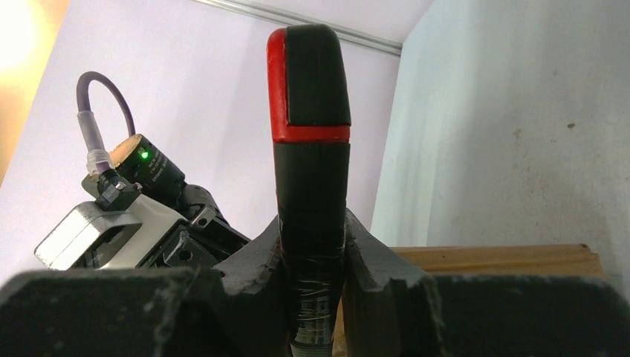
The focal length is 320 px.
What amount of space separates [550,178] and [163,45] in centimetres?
95.1

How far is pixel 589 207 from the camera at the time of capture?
26.4 centimetres

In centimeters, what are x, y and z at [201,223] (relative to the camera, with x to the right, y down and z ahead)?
(-8.4, 3.2, 23.1)

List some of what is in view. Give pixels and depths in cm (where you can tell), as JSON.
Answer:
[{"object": "knife handle", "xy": [310, 149], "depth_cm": 8.3}, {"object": "express box", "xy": [505, 256]}]

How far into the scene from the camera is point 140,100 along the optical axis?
85.6 cm

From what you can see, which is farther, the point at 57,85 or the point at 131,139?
the point at 57,85

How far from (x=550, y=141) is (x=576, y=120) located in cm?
3.1

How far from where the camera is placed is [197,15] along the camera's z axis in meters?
0.912

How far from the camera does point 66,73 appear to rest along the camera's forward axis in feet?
2.735

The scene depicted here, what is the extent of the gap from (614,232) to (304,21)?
0.909m

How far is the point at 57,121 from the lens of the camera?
0.814m

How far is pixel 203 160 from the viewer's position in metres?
0.863

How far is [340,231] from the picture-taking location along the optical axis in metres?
0.094

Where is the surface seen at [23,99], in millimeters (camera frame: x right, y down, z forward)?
(-958, -259, 1029)

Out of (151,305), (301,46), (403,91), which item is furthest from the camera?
(403,91)

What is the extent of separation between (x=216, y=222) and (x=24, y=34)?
1.325 m

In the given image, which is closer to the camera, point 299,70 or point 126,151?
point 299,70

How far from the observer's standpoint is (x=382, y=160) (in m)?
0.943
